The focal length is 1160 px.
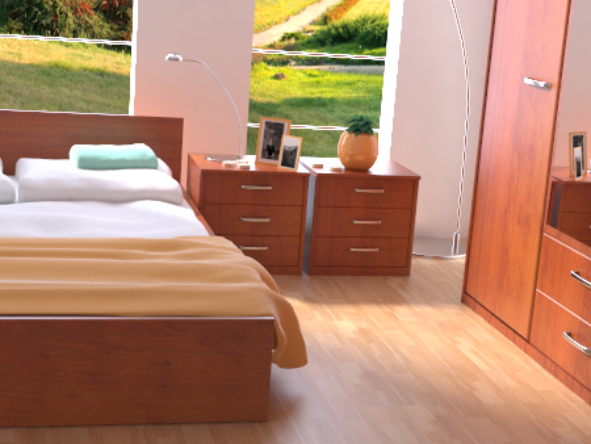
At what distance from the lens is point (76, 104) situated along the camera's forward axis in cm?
715

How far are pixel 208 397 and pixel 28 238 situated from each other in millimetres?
858

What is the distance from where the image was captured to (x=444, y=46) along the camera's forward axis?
17.7 feet

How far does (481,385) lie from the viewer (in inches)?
142

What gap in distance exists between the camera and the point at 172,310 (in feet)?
10.2

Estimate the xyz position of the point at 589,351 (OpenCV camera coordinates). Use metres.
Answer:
(0.88, 0.39, 3.48)

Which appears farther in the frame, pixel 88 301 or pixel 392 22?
pixel 392 22

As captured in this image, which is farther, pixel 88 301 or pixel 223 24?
pixel 223 24

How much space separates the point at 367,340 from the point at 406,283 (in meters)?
0.82

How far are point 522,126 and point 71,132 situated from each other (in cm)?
190

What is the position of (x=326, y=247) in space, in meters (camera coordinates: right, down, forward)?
(0.13, 0.10, 4.74)

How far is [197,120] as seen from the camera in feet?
17.1

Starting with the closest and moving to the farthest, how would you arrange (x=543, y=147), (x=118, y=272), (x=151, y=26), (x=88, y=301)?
(x=88, y=301) < (x=118, y=272) < (x=543, y=147) < (x=151, y=26)

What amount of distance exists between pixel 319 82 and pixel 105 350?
14.5 ft

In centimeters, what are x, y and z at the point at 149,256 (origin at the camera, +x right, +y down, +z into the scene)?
(-44, 10, 351)

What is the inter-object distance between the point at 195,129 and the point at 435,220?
1242 mm

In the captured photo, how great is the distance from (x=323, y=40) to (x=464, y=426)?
4.29 m

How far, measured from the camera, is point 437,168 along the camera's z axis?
552 centimetres

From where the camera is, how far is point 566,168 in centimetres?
367

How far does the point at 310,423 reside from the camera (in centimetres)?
320

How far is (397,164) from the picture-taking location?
4.99 metres

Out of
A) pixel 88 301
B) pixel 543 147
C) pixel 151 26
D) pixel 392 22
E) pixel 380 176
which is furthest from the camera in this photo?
pixel 392 22

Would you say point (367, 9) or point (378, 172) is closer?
point (378, 172)
